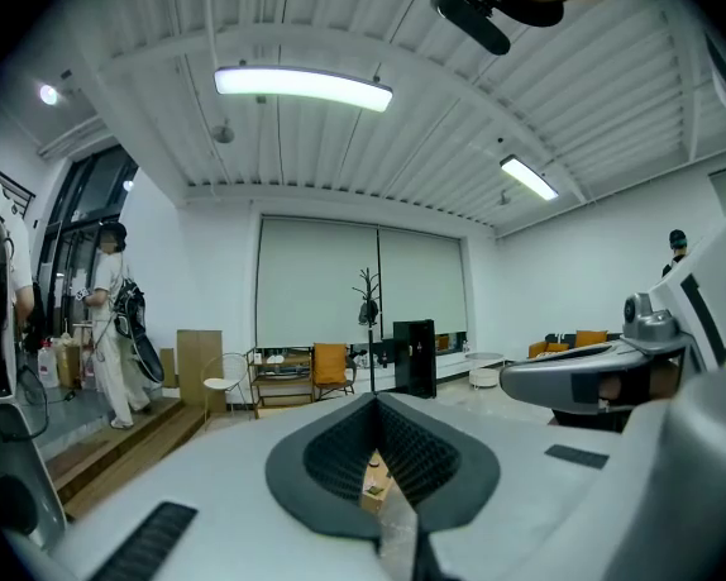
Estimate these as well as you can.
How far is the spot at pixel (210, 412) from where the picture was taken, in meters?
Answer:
About 1.62 m
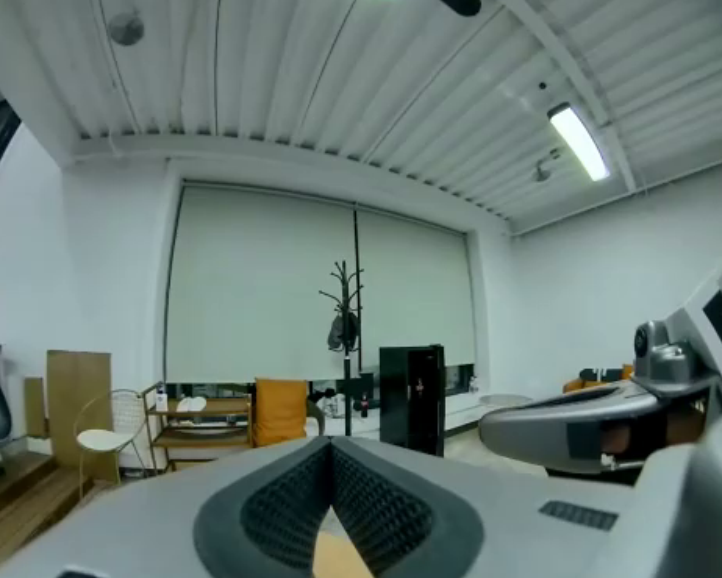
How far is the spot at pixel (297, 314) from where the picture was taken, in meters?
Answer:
About 1.97 m
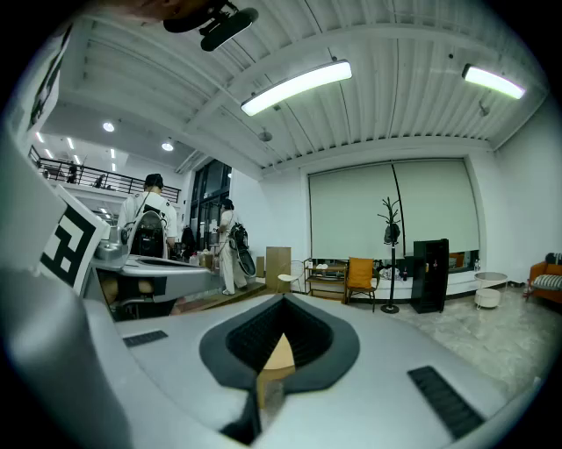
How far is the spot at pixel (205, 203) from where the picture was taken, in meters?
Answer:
About 4.68 m
